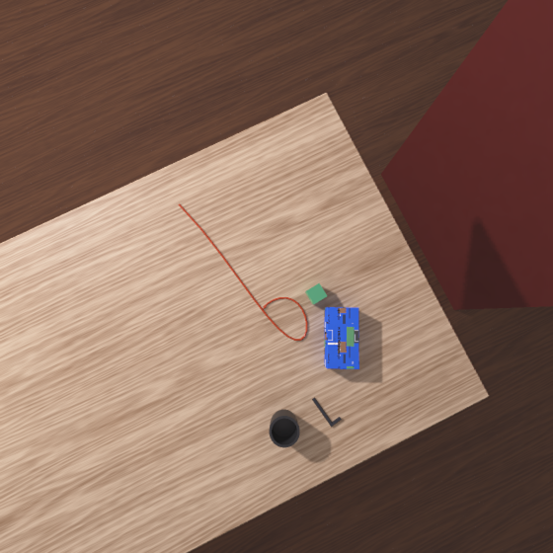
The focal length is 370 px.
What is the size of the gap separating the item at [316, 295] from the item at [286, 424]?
6.3 in
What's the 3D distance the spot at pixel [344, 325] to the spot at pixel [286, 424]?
6.6 in
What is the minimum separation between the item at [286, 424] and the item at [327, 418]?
1.3 in
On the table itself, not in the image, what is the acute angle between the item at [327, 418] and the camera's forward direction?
35°
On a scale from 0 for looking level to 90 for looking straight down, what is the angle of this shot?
84°
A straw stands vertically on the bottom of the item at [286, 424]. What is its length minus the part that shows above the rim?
1.3 in
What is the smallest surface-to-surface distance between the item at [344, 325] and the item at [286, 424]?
3.2 in
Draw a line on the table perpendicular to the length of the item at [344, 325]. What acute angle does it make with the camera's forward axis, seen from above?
89°
